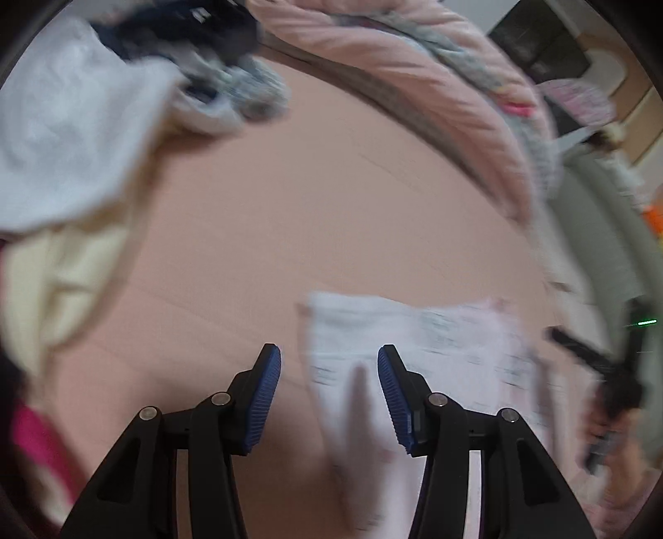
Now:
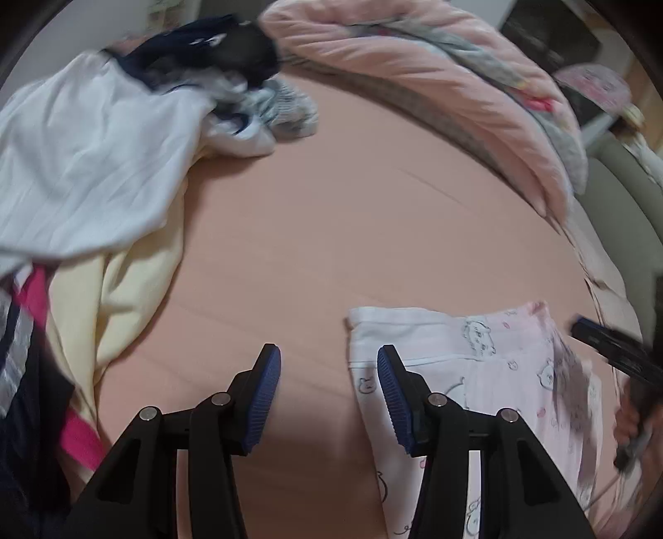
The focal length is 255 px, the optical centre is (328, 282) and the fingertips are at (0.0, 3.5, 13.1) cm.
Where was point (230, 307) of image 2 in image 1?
[188, 291]
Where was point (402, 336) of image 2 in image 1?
[364, 326]
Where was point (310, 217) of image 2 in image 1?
[272, 199]
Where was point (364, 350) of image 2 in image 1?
[325, 339]
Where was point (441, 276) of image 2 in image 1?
[402, 266]
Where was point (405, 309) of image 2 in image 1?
[366, 298]
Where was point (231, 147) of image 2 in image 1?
[195, 122]
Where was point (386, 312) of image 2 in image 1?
[347, 300]
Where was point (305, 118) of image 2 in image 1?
[276, 100]
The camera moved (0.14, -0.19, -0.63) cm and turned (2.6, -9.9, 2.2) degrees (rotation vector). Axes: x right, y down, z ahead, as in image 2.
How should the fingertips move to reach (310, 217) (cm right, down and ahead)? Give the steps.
Match in image 1: (272, 199)
Lens distortion: small
With the camera's turn undone = (272, 199) rotated by (-2.6, 9.9, -2.2) degrees = (315, 215)
Shift in x = 315 − 310 = 5 px, too small to triangulate
Depth by eye ≈ 21.4 cm
Right of the camera ≈ -1.6 cm
Down from the camera ≈ -5.6 cm
From the fingertips = (right, down, depth) − fingertips = (-1.6, -5.6, 21.4) − (0.0, 3.5, 13.1) = (-1.6, -9.1, 8.3) cm
Between the fingers? no
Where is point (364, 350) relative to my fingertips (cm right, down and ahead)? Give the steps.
Match in image 1: (325, 339)
Lens distortion: small
With the camera's turn undone = (325, 339) rotated by (-2.6, 9.9, -2.2) degrees = (372, 351)
Shift in x = 372 − 364 = 8 px, too small to triangulate
Depth by eye ≈ 16.4 cm
Right of the camera ≈ 2.4 cm
Down from the camera ≈ 4.5 cm
From the fingertips = (right, down, depth) − fingertips = (2.4, 4.5, 16.4) − (0.0, 3.5, 13.1) = (2.4, 1.0, 3.3) cm
Between the fingers? no
